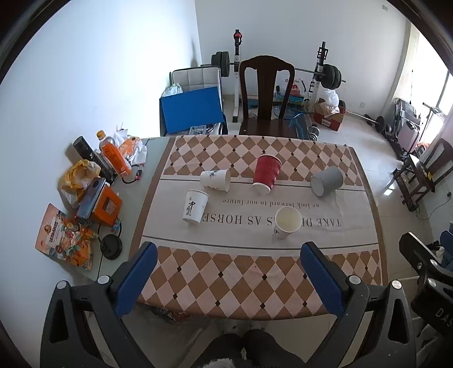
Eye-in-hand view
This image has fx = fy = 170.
> From the camera's view, which of the two is not the leftmost: the red cup at x=266, y=171 or the white paper cup at x=195, y=198?
[1] the white paper cup
[2] the red cup
2
> If the red cup at x=266, y=171 were pushed sideways until it fit snugly against the white paper cup at x=195, y=198, which way would it travel in the photo, left or right?
[1] left
[2] right
1
